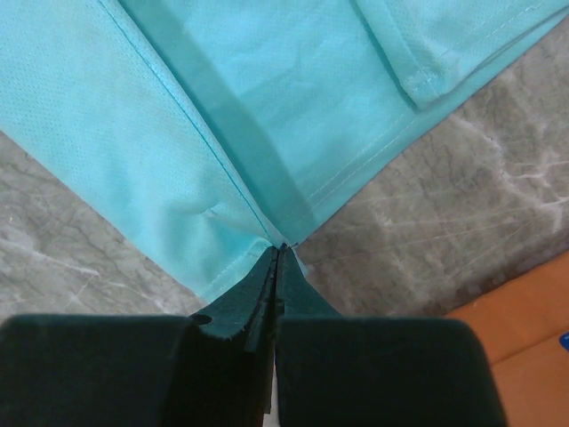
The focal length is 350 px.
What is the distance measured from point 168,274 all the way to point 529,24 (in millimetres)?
205

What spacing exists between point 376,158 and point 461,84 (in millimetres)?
50

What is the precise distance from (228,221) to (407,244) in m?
0.10

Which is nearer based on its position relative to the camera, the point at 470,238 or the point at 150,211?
the point at 150,211

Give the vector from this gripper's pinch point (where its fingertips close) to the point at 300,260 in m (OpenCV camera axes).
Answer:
(0.010, 0.009, 0.046)

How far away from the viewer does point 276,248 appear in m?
0.14

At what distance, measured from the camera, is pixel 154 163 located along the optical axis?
151 millimetres

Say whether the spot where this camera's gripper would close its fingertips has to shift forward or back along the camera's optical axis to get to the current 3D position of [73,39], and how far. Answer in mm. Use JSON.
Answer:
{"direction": "back", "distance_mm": 19}

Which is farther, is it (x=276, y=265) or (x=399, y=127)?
(x=399, y=127)

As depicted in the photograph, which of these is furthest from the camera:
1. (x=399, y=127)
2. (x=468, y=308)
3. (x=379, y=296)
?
(x=379, y=296)

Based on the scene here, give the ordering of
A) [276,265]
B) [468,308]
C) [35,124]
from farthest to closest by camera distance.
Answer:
[468,308] → [35,124] → [276,265]

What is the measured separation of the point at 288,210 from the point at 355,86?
67mm

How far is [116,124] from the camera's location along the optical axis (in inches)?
5.67

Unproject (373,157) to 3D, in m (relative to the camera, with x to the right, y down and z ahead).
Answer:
(0.041, -0.027, 0.173)

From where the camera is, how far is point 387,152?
17.3 centimetres

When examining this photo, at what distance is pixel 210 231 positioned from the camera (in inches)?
6.31

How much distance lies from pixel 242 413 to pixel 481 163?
0.17 m

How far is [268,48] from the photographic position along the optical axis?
0.480ft

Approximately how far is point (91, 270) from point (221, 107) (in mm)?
111

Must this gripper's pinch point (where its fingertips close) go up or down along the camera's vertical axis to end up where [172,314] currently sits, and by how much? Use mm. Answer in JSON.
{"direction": "down", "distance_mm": 41}

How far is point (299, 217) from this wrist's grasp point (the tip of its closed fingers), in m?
0.04

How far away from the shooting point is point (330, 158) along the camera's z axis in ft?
0.56

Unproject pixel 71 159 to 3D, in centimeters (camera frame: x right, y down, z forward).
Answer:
(-9.3, -2.2, 14.6)

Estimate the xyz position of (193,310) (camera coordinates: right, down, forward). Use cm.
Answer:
(-5.7, 5.7, 20.1)

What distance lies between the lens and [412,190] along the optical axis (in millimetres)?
184

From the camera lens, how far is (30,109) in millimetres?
135

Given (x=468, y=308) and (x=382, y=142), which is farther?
(x=468, y=308)
